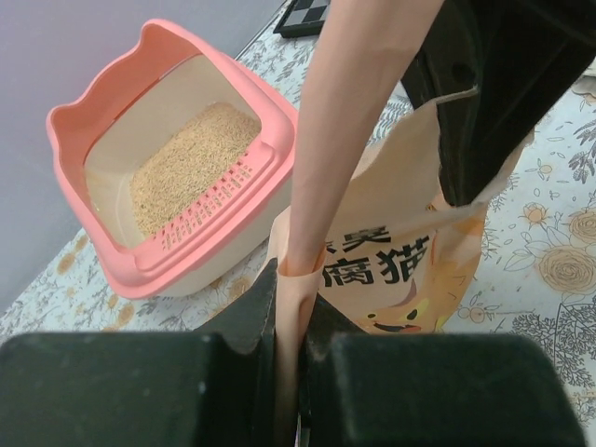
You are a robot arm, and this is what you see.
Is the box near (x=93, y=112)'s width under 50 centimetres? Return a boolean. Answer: true
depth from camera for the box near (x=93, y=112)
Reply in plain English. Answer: The box near (x=93, y=112) lies at roughly 535 millimetres from the camera.
